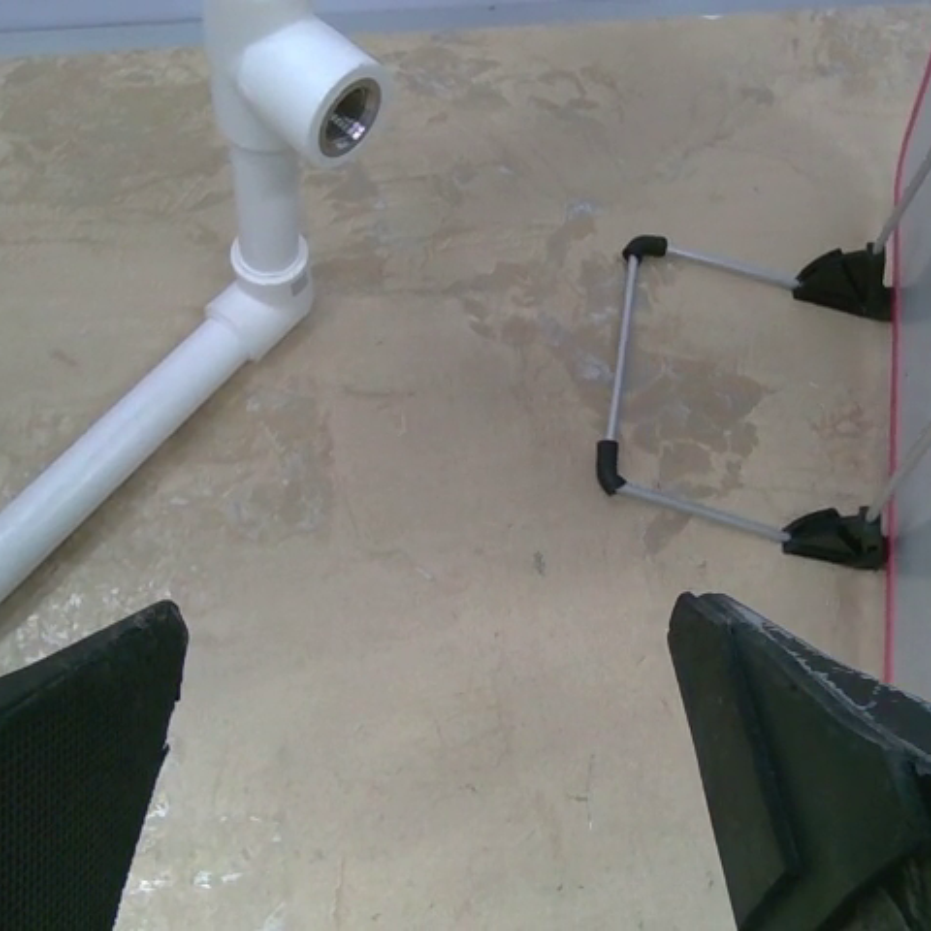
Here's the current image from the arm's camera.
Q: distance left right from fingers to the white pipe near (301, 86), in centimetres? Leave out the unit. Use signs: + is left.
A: 4.8
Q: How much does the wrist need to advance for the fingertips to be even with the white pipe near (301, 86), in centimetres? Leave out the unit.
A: 17.2
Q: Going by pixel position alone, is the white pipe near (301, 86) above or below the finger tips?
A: above
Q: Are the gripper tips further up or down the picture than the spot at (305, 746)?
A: up
